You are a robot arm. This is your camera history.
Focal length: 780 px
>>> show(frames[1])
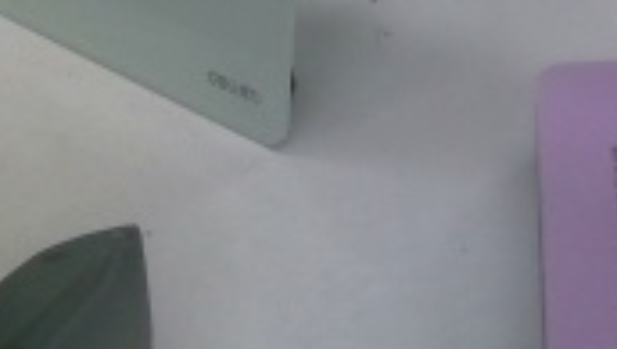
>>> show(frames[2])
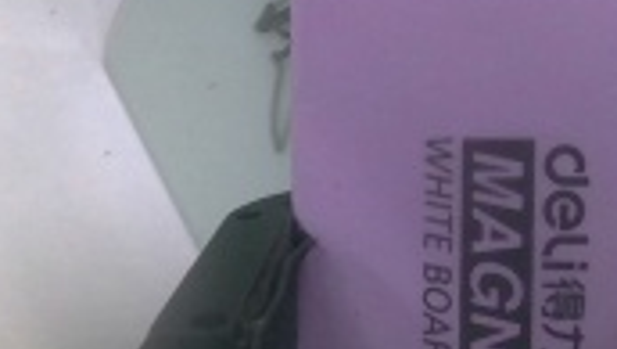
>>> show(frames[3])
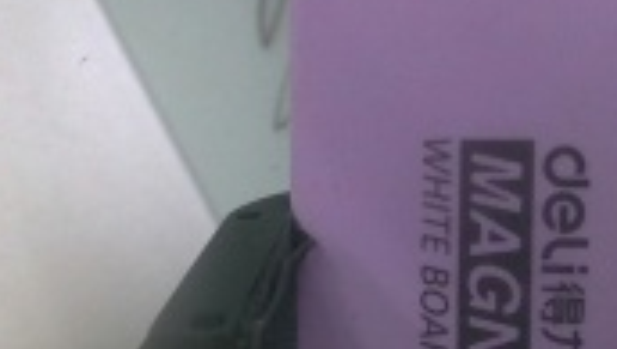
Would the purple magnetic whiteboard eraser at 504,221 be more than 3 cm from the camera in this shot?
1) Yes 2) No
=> 1) Yes
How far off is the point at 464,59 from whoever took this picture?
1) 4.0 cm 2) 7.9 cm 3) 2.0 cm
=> 2) 7.9 cm
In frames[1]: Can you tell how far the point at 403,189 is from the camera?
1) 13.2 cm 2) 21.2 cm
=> 2) 21.2 cm
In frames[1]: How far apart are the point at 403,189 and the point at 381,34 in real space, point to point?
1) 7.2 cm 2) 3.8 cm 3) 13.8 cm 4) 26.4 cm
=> 1) 7.2 cm
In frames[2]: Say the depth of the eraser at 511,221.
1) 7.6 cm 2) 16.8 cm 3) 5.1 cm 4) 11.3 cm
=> 1) 7.6 cm
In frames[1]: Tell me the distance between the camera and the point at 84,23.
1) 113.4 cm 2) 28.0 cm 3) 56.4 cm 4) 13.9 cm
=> 2) 28.0 cm
